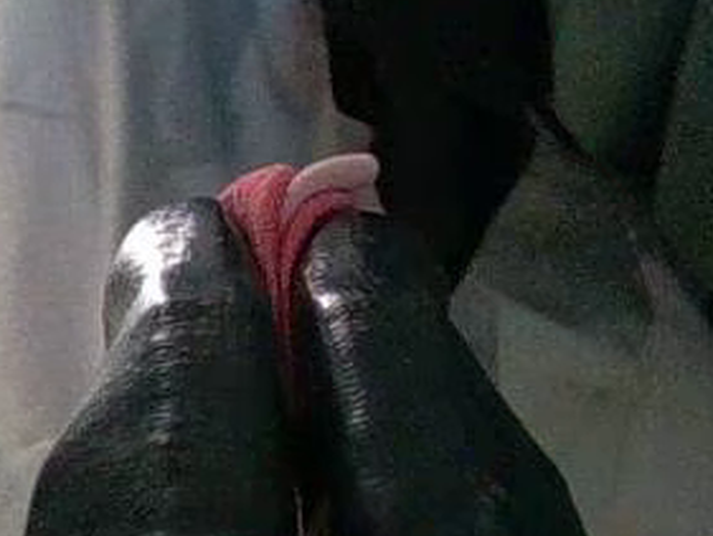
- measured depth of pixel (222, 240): 8.2 centimetres.
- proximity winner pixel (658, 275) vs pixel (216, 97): Pixel (216, 97).
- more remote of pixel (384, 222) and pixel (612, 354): Pixel (612, 354).
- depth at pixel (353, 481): 6.3 centimetres.
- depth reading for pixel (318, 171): 9.2 centimetres.
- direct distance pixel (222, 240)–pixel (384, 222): 1.4 centimetres.
